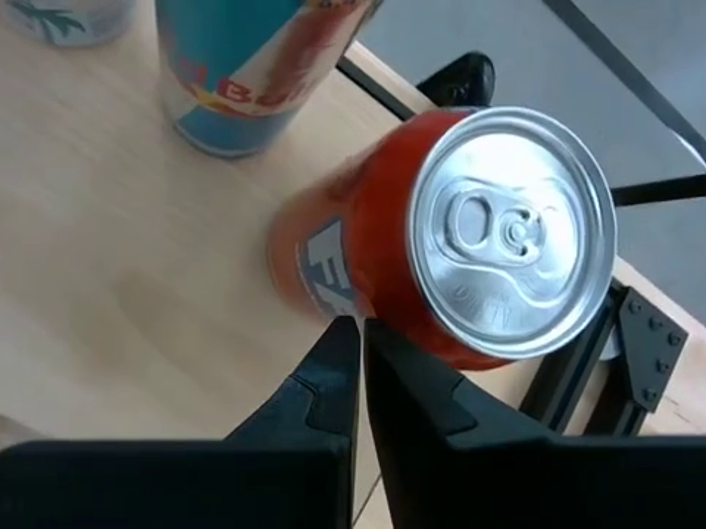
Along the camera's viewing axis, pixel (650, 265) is 157.0 cm out.
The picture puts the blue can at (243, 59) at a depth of 10.5 cm.
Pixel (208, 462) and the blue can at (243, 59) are 9.5 cm apart.
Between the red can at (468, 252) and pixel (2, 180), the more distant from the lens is pixel (2, 180).
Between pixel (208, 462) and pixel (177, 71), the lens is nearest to pixel (208, 462).
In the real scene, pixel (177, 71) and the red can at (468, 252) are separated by 9.4 cm, point to point.
